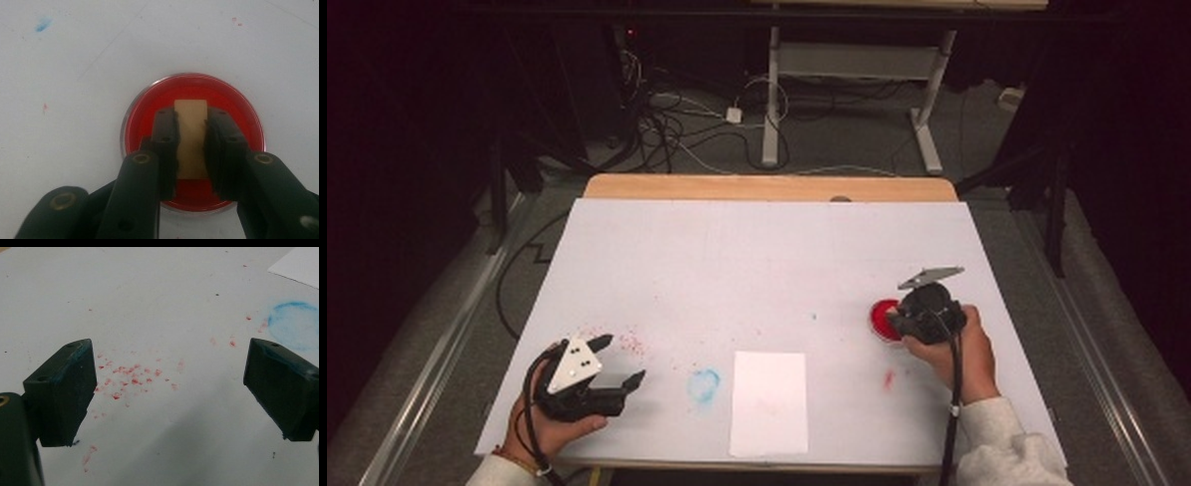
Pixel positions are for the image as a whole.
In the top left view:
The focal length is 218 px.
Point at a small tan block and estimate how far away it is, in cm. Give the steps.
Pixel: (190, 136)
Opposite edges: (190, 99), (192, 178)
Apparent size = √((192 - 190)² + (178 - 99)²) = 79 px
True size ≈ 3.4 cm
Distance from the camera = focal length × true size / apparent size = 218 × 3.4 / 79 = 9.4 cm
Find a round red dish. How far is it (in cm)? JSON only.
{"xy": [245, 124], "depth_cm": 12.1}
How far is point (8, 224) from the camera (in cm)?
11.1
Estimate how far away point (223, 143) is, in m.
0.075
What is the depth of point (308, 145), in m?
0.137
